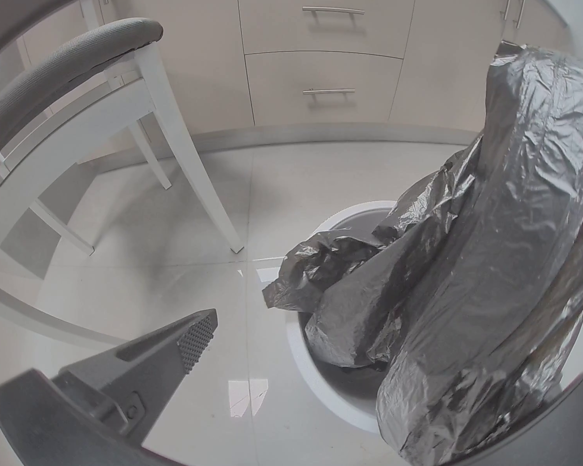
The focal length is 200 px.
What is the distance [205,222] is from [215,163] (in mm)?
265

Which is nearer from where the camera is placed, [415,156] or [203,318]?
[203,318]

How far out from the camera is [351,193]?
56.3cm

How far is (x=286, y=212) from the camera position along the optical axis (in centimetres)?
53.5

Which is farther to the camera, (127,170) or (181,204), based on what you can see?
(127,170)

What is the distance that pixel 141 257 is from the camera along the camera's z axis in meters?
0.476

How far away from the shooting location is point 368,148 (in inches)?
27.04

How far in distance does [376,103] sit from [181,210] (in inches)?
27.08

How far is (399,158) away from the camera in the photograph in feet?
2.131

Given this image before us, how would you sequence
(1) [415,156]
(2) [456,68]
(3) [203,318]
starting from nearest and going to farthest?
(3) [203,318], (2) [456,68], (1) [415,156]

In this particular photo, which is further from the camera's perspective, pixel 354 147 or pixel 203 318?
pixel 354 147

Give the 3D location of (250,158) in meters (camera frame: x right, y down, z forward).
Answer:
(-0.149, -0.263, 0.679)

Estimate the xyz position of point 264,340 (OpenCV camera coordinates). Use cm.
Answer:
(-5.4, 20.8, 36.8)

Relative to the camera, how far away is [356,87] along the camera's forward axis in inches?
19.19

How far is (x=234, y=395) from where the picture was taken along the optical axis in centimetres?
31.1

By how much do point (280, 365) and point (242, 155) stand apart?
0.652 metres

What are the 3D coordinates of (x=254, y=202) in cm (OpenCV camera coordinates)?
(-10.6, -8.7, 56.3)

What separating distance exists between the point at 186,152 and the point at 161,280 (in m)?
0.343

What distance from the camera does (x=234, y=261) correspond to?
0.464 metres

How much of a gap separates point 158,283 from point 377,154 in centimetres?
79.5

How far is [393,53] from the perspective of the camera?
0.389 meters

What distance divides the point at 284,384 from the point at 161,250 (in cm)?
43.1

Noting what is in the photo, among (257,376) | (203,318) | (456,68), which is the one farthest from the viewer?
(456,68)
